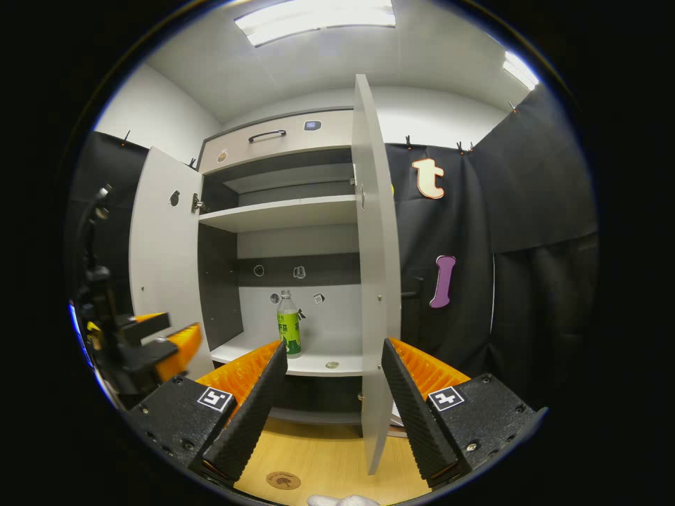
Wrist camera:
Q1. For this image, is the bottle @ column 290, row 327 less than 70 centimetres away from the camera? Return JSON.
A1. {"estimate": true}

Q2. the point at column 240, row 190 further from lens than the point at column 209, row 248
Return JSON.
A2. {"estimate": true}

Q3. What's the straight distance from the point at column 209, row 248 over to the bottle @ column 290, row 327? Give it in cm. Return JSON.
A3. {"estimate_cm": 40.3}

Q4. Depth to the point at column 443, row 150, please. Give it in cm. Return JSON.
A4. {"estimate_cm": 104.9}

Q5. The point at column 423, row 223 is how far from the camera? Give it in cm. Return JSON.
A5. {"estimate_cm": 101.5}

